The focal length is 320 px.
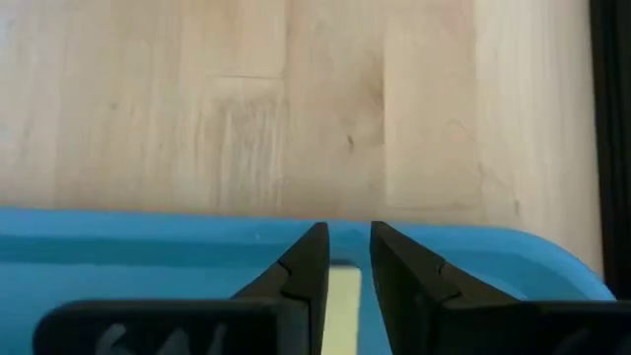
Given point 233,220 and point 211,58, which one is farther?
point 211,58

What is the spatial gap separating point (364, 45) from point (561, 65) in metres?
0.10

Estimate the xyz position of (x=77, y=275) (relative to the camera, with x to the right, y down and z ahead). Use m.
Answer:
(-0.095, 0.038, 0.125)

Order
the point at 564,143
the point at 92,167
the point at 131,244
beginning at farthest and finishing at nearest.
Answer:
the point at 564,143, the point at 92,167, the point at 131,244

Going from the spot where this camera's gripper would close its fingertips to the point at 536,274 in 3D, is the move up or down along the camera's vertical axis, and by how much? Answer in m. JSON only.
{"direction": "down", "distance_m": 0.020}

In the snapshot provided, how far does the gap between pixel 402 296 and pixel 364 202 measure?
0.07m

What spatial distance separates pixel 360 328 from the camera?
135 mm

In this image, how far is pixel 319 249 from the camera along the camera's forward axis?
3.20 inches

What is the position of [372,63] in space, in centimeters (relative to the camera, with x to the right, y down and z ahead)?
(2.6, -5.5, 15.0)

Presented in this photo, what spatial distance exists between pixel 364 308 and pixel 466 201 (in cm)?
6.8

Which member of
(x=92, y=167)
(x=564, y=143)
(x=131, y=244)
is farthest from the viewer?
(x=564, y=143)

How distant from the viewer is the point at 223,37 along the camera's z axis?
0.469 ft

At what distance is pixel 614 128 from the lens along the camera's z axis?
0.15 metres

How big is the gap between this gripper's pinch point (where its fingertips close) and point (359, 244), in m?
0.02

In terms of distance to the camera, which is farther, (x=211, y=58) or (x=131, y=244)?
(x=211, y=58)

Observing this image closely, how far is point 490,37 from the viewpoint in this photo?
0.16 metres

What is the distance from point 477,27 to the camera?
0.16 m

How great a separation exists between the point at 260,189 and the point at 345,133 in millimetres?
46

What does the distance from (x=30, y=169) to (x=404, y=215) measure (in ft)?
0.52

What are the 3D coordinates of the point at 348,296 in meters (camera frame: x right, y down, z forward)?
(0.014, 0.050, 0.136)

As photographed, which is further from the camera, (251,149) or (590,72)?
(590,72)

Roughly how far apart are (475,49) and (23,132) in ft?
0.68

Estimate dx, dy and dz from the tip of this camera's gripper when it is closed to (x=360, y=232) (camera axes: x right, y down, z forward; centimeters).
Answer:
(0.6, 0.2, 1.3)

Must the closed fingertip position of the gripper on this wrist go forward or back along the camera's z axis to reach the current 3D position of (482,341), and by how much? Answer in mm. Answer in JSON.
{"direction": "back", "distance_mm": 64}

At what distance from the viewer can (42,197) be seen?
0.420ft

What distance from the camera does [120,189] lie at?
0.433ft

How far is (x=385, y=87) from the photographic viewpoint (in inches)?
5.88
